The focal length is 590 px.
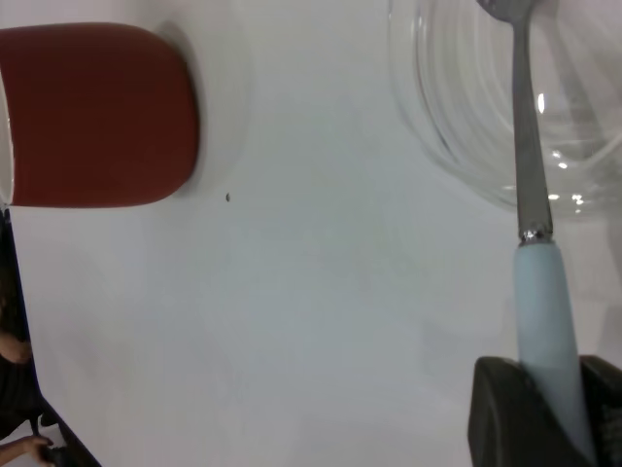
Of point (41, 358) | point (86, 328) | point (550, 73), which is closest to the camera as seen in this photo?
point (550, 73)

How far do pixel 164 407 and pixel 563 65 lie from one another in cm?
35.7

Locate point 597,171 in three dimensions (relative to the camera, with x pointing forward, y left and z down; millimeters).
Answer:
(141, -69, -16)

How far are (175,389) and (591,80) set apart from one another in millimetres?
328

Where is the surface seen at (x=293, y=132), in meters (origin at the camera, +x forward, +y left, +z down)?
(0.238, 0.005, -0.043)

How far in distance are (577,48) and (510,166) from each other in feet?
0.109

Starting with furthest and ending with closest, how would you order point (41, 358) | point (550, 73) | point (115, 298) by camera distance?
point (41, 358) → point (115, 298) → point (550, 73)

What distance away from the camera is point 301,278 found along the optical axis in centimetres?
25.0

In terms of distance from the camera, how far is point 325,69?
0.708 ft

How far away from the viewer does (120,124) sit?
275mm

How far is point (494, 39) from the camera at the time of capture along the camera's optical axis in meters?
0.157

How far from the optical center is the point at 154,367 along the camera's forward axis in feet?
1.396

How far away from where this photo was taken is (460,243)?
0.580 feet

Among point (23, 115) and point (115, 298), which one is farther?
point (115, 298)

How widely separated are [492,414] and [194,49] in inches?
9.60

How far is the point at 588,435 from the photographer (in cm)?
11.2

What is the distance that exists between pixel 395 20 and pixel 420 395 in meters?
0.122

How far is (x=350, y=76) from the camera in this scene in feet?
0.674

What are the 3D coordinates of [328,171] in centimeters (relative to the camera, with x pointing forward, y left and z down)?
(22.3, -0.9, -2.5)

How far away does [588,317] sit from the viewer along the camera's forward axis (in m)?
0.148

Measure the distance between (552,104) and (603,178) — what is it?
0.022 metres

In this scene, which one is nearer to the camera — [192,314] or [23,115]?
[23,115]

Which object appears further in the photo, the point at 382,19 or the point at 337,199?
the point at 337,199
